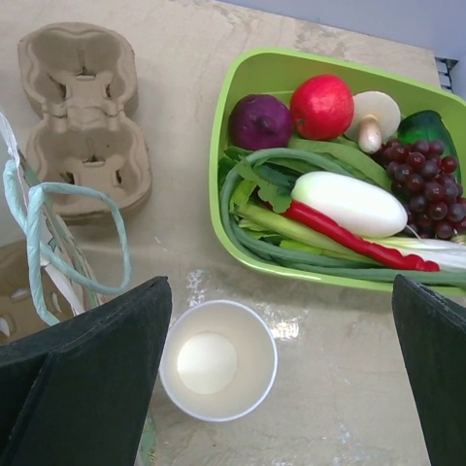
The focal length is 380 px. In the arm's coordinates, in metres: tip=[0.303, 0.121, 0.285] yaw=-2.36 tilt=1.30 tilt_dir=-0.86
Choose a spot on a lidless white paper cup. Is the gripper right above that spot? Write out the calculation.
Lidless white paper cup: pixel (218, 359)
Where the gripper would land: (218, 359)
Gap right in the image ~ 0.001 m
Gap up in the image ~ -0.001 m
Image right, in the arm's axes = (cos(yaw), sin(yaw)) = (cos(-2.36), sin(-2.36)) = (-0.710, -0.704)
Image up, in the arm's axes = (-sin(yaw), cos(yaw)) = (0.704, -0.710)
Move = gap right * image right + gap up * image up = 0.001 * (-0.710, -0.704) + (-0.001) * (0.704, -0.710) = (-0.001, 0.000) m
Goal = tip + move = (0.303, 0.121) + (-0.001, 0.000) = (0.302, 0.121) m
Distance to move = sqrt((-0.001)**2 + 0.000**2) = 0.001 m
Lined up (within 0.02 m)? 0.001 < 0.02, so yes
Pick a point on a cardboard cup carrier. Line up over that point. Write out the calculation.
Cardboard cup carrier: pixel (83, 107)
Where the gripper would land: (218, 359)
Gap right in the image ~ -0.151 m
Gap up in the image ~ 0.218 m
Image right, in the arm's axes = (cos(yaw), sin(yaw)) = (cos(-2.36), sin(-2.36)) = (-0.710, -0.704)
Image up, in the arm's axes = (-sin(yaw), cos(yaw)) = (0.704, -0.710)
Move = gap right * image right + gap up * image up = -0.151 * (-0.710, -0.704) + 0.218 * (0.704, -0.710) = (0.261, -0.048) m
Goal = tip + move = (0.303, 0.121) + (0.261, -0.048) = (0.564, 0.073) m
Distance to move = sqrt(0.261**2 + (-0.048)**2) = 0.265 m
Lined up to begin with (within 0.02 m)? 0.265 >= 0.02, so no
